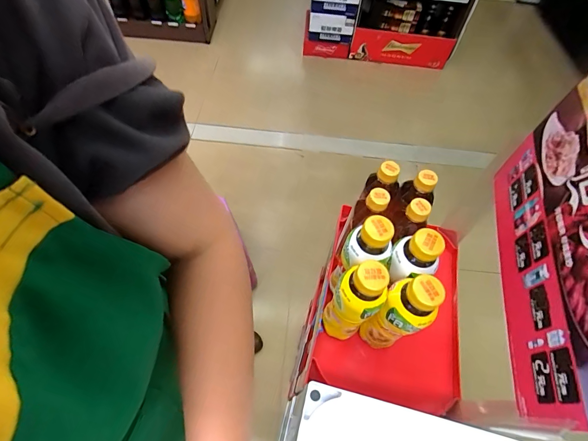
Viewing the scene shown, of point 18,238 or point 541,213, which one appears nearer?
point 18,238

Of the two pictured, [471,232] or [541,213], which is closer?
[541,213]

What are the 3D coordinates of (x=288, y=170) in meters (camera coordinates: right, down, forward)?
(-0.028, -0.260, 1.649)

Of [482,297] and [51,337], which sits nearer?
[51,337]

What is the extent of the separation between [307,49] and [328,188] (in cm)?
118.9

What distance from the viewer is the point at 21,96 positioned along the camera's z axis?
13.1cm

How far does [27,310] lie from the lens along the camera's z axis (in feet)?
0.42

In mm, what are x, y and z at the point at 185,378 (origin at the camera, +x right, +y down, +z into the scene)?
(-78, 115, 232)

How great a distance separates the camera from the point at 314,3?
185.6 cm

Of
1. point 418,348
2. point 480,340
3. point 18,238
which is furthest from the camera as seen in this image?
point 480,340

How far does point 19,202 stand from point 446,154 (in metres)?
1.76

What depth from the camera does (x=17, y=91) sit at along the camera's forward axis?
0.426 feet

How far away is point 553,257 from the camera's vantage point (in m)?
0.33

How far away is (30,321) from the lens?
130 millimetres

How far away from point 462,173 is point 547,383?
149.3 cm

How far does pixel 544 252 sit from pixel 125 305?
0.39m

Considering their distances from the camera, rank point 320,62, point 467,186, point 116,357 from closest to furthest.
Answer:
point 116,357 < point 467,186 < point 320,62

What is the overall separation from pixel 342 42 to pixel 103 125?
2172 millimetres

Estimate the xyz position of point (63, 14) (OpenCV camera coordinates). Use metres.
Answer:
(-0.097, -0.087, 0.135)

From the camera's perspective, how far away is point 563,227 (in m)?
0.32

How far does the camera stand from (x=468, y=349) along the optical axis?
53.89 inches

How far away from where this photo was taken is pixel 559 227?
0.33 meters

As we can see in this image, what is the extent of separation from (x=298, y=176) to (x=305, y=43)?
3.770ft
